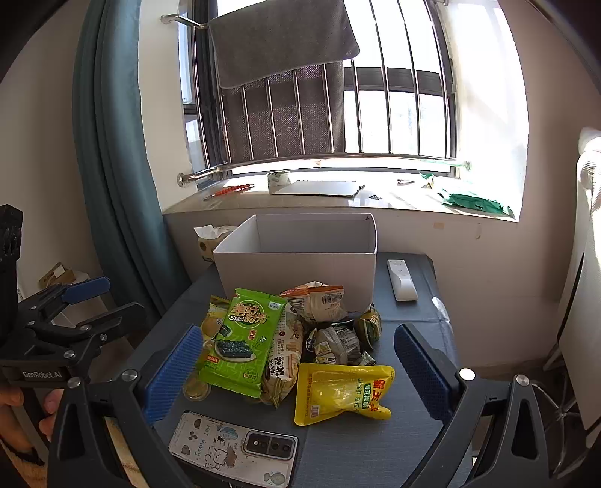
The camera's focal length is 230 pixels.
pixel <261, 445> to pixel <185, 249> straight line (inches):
30
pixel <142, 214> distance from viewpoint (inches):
25
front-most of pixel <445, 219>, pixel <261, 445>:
pixel <261, 445>
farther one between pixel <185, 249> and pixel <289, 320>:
pixel <185, 249>
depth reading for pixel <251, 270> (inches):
16
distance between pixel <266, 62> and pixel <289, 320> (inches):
41
